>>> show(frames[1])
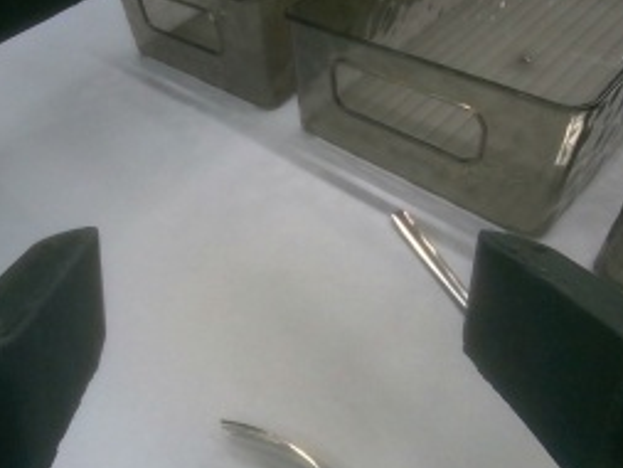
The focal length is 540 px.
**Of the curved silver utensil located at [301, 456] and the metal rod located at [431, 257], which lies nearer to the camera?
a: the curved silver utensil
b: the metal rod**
a: the curved silver utensil

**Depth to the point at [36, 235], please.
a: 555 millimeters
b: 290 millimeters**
b: 290 millimeters

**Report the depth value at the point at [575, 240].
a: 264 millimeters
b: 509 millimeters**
a: 264 millimeters

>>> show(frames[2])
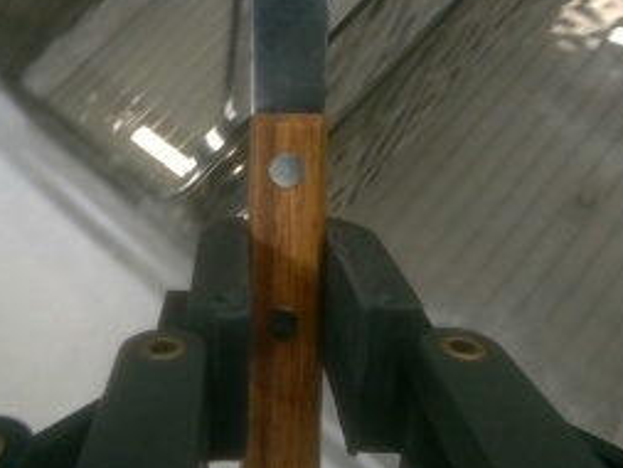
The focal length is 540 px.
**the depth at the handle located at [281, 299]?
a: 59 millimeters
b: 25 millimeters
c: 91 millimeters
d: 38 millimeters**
c: 91 millimeters

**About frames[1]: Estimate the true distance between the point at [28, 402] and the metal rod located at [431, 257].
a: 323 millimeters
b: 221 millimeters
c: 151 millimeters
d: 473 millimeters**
b: 221 millimeters

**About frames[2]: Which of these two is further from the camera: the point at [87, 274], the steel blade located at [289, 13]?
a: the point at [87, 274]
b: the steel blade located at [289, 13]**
a: the point at [87, 274]

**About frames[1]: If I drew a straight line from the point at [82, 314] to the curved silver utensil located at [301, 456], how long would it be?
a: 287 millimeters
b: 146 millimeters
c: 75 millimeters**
b: 146 millimeters

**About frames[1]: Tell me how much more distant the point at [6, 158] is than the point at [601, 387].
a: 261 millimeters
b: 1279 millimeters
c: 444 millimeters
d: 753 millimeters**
a: 261 millimeters

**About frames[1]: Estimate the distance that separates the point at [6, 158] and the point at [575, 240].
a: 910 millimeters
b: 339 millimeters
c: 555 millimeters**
b: 339 millimeters

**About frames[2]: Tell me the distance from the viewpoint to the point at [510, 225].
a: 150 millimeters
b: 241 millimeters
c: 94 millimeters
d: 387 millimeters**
b: 241 millimeters

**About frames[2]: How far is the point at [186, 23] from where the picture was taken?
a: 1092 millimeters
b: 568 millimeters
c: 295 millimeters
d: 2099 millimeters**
c: 295 millimeters

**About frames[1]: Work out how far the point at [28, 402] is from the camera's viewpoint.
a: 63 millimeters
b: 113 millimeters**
a: 63 millimeters

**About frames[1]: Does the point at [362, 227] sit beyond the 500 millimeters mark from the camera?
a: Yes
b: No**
b: No

